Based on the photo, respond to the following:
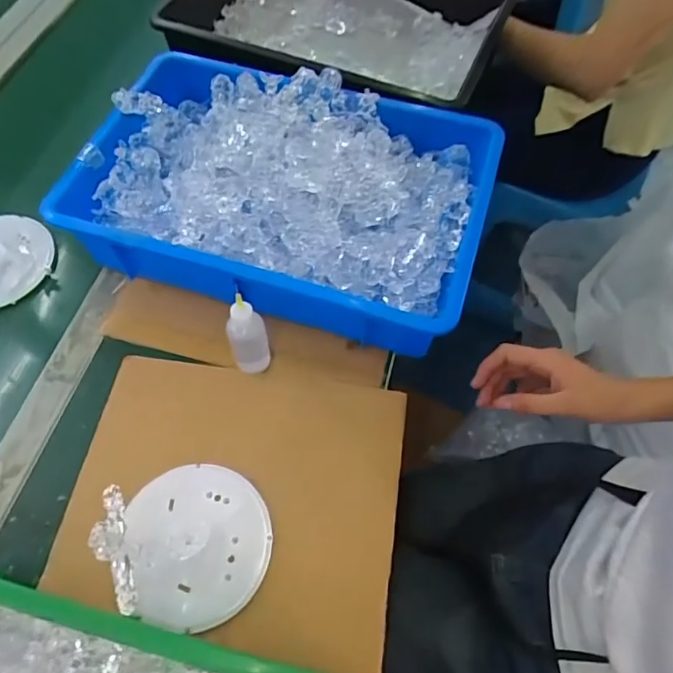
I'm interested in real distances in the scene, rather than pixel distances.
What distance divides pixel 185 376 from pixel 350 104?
340 millimetres

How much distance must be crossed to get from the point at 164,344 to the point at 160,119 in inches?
10.18

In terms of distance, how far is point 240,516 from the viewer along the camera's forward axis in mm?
453

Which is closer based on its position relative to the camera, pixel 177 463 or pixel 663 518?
pixel 663 518

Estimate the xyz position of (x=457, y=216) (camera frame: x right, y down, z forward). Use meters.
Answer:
(0.119, -0.118, 0.513)

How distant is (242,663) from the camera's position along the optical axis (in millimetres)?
336

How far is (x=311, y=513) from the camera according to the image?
48.2cm

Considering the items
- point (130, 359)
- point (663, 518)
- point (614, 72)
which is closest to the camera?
point (663, 518)

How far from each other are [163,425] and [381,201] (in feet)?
1.001

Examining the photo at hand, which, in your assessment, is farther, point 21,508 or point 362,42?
point 362,42

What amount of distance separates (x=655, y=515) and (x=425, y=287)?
0.259 m

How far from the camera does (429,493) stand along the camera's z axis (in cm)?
60.8

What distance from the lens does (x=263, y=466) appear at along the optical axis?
494 mm

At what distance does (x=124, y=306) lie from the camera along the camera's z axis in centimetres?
55.6

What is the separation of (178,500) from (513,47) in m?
0.711

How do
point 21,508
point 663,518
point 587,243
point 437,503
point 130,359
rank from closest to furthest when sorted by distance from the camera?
point 663,518, point 21,508, point 130,359, point 437,503, point 587,243

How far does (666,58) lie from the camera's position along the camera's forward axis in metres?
0.713

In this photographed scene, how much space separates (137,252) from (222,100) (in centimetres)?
22.6

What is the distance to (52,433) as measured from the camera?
49.5cm

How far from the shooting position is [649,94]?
0.757 meters

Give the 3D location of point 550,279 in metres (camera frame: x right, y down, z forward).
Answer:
(0.447, -0.120, 1.090)

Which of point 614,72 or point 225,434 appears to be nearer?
point 225,434

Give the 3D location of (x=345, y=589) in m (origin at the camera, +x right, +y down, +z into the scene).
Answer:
(0.008, 0.218, 0.449)
